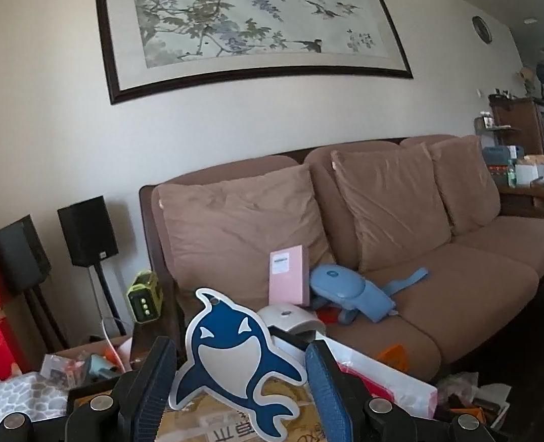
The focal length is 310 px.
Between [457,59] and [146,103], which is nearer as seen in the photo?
[146,103]

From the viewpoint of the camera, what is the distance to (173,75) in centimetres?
116.9

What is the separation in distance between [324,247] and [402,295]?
1.067 ft

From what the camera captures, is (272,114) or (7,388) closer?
(7,388)

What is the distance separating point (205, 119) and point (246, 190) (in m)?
0.409

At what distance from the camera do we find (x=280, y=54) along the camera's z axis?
1.342m

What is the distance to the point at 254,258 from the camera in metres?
0.938

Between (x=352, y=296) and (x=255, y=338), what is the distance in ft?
2.333

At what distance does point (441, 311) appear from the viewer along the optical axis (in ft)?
2.428

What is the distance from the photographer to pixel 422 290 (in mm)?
855

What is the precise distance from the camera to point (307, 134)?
140.1cm

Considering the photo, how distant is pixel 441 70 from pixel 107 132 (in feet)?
6.927

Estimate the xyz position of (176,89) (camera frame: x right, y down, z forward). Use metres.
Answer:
(-0.379, -0.559, 1.178)

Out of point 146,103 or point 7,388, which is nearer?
point 7,388

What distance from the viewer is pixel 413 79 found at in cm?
166.9

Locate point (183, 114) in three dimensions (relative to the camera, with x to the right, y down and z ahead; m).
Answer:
(-0.352, -0.447, 1.196)

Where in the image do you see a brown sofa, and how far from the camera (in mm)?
(471, 285), 819 mm

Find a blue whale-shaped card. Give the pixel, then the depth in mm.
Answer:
(236, 362), 113 mm

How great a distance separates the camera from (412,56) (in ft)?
5.499
